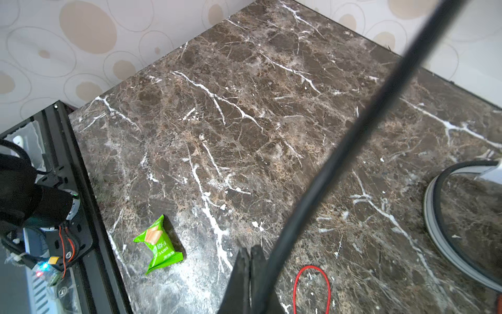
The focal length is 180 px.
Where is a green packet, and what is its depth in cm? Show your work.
Location: (154, 237)
Edge pixels: (149, 227), (164, 266)
Apparent size = sqrt((164 - 149)**2 + (266 - 227)**2) = 42 px
Actual size ~ 6.3 cm
Distance = focal length * actual size / apparent size = 180 * 6.3 / 42 = 27.0 cm
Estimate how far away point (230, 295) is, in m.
0.062
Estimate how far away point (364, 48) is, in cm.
43.7
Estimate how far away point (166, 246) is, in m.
0.273
